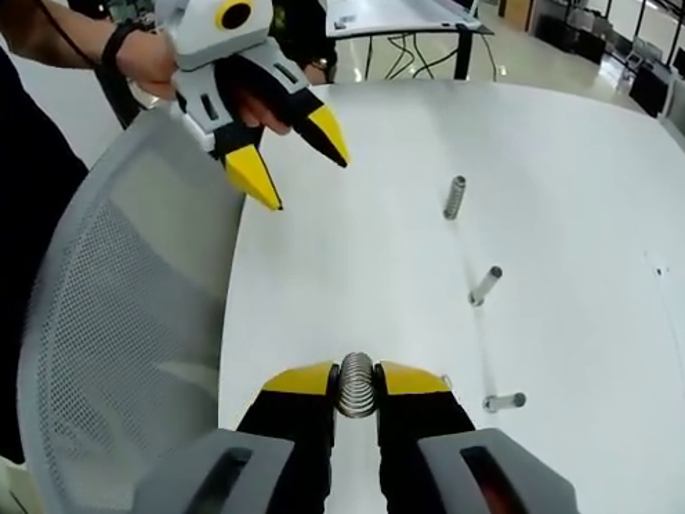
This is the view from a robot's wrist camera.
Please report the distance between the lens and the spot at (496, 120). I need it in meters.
approx. 0.412 meters
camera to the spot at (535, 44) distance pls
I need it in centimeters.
approx. 257.1 centimeters
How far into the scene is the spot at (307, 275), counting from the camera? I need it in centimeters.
approx. 29.8 centimeters
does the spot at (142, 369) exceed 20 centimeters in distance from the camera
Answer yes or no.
yes
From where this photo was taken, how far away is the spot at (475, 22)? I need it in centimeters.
approx. 33.1 centimeters
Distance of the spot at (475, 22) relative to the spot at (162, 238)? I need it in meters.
approx. 0.561 meters
